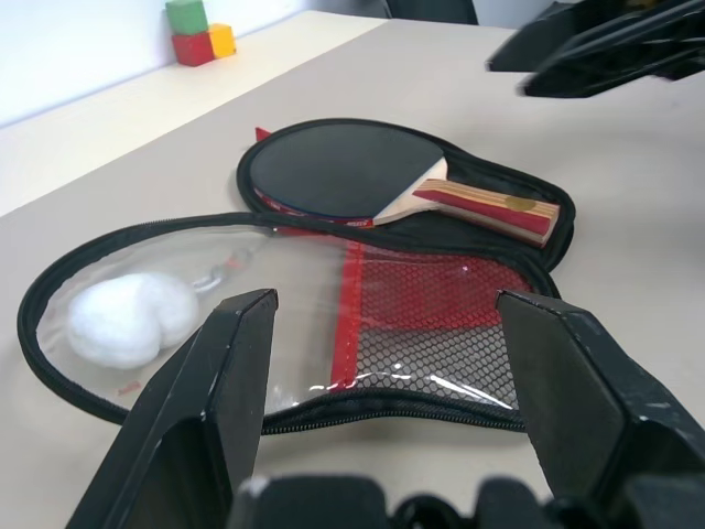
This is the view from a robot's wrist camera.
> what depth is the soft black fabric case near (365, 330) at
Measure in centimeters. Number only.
21.3
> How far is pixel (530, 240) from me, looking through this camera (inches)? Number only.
11.2
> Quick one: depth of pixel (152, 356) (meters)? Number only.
0.203
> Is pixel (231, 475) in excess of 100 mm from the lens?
No
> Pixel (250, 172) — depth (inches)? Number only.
14.7
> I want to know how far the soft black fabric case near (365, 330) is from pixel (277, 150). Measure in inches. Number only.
9.9
